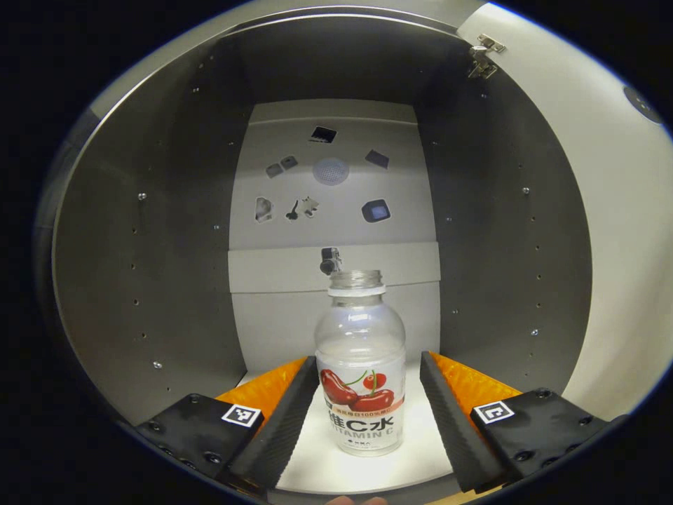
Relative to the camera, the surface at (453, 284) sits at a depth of 30.6 cm.
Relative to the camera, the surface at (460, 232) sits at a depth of 28.4 cm.
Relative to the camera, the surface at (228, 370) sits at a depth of 27.1 cm.
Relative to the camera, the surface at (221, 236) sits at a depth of 32.7 cm.
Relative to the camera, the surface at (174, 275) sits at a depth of 19.8 cm.
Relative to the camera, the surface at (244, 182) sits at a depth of 36.9 cm.
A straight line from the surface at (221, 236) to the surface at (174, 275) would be 14.1 cm long.
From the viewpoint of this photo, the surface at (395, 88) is 35.5 cm away.
